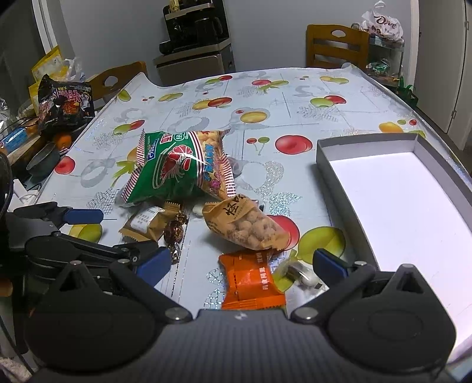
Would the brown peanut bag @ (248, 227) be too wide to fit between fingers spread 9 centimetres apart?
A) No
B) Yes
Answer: A
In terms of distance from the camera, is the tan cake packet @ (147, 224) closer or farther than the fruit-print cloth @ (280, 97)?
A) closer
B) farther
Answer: A
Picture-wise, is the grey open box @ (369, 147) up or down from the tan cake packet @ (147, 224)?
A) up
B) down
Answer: A
